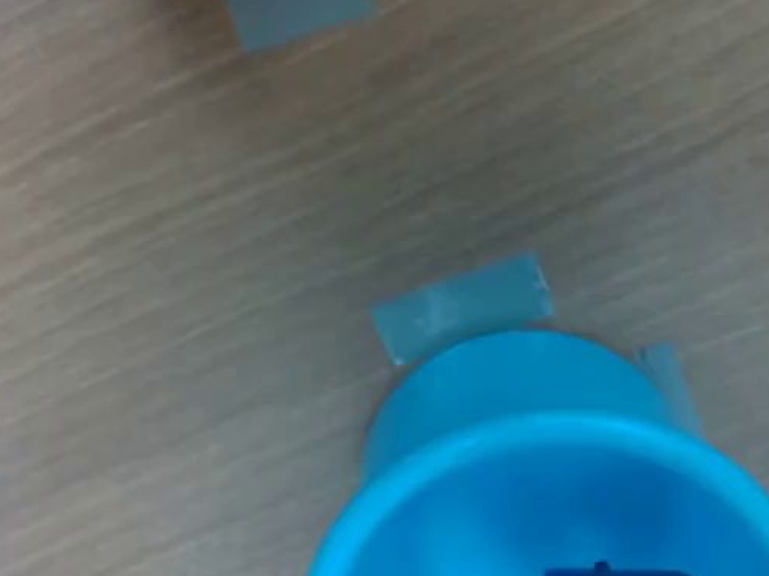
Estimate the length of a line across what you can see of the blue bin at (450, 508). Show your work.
Real size: about 8.0 cm
Opposite edges: (330, 532), (768, 498)
Size in the image = sqrt((768 - 330)^2 + (532 - 498)^2) = 439 px
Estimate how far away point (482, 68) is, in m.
0.218
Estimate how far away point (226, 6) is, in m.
0.213
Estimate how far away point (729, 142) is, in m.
0.224
